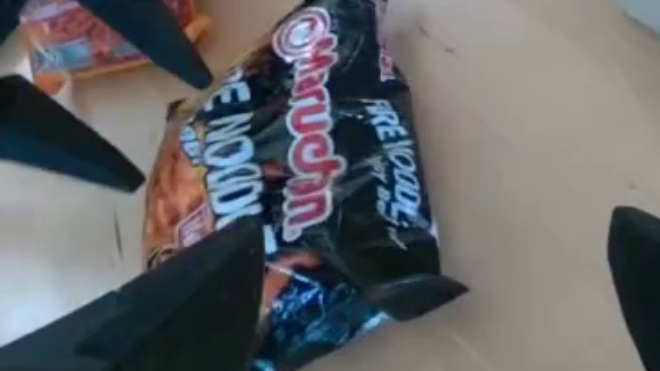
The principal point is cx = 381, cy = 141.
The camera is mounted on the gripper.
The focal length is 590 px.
Q: Please report the offset of the dark maruchan packet from the fingertips as a signed x, y, z triple in mm along the camera axes x right, y forward, z up.
A: [-38, 72, 15]
